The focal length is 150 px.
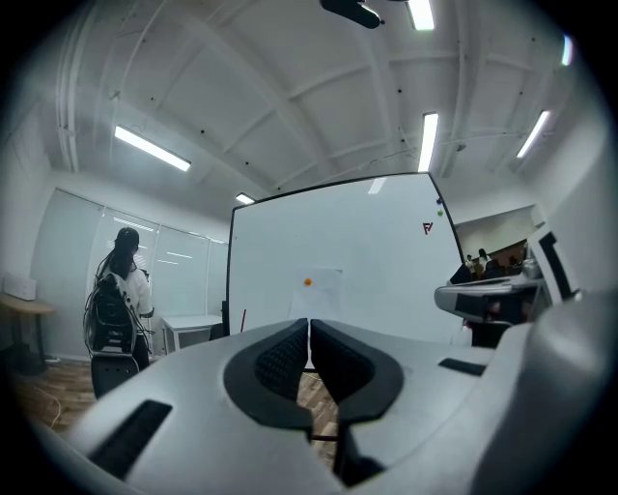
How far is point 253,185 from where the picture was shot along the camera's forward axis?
342.8 cm

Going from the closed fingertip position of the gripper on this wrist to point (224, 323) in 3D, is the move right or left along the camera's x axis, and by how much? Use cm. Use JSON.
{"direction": "left", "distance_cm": 48.3}

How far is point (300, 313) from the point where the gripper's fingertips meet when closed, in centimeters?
56.5

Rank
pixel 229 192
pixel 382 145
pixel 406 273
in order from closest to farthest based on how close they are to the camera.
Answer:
1. pixel 406 273
2. pixel 382 145
3. pixel 229 192

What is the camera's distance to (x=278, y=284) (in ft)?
2.248

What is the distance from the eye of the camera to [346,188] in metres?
0.734

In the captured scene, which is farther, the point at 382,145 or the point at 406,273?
the point at 382,145

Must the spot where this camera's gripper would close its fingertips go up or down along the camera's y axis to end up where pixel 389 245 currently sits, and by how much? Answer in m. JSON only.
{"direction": "up", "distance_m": 0.064}

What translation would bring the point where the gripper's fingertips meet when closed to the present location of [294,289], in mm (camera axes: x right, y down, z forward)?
(-73, 142, 548)

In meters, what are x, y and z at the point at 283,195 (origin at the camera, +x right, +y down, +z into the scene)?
(-0.152, -0.306, 0.827)

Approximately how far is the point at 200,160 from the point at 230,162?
0.655 metres

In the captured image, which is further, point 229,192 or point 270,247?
point 229,192

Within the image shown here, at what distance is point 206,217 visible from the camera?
3.304 metres

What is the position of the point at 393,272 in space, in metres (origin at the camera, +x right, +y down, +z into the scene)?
(0.358, 0.105, 0.564)

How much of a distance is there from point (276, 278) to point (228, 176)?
3.447 m

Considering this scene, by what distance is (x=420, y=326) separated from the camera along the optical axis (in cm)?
47.1

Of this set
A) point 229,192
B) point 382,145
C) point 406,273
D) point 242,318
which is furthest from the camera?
point 229,192

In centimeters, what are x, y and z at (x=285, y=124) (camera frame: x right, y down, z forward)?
(-44.2, -229.8, 222.2)

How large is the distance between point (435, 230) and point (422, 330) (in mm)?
447

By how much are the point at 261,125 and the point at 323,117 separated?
1165 millimetres

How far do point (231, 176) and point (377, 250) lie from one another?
143.34 inches

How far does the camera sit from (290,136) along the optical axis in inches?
98.31

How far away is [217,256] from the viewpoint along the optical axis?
3.476m

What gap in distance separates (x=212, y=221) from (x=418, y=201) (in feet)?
14.034

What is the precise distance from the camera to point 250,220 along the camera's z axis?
33.00 inches

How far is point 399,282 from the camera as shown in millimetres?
545
